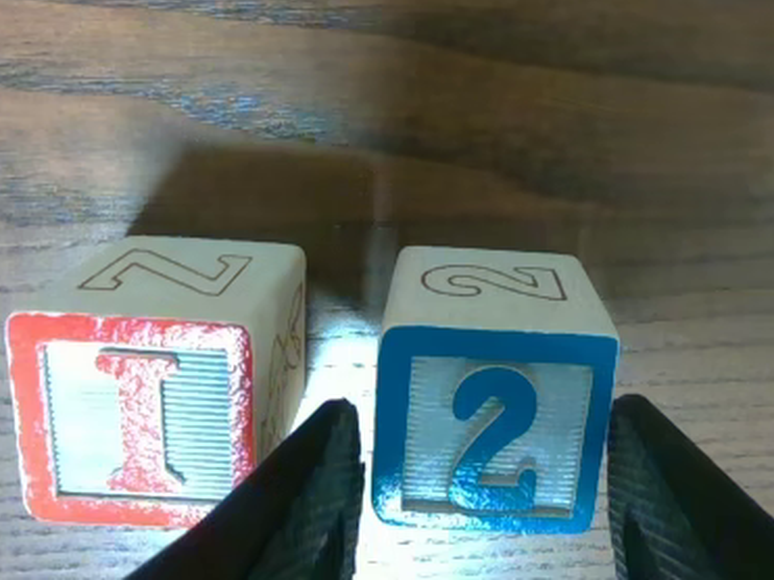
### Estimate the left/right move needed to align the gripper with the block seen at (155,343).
Best guess: 1.5 inches to the left.

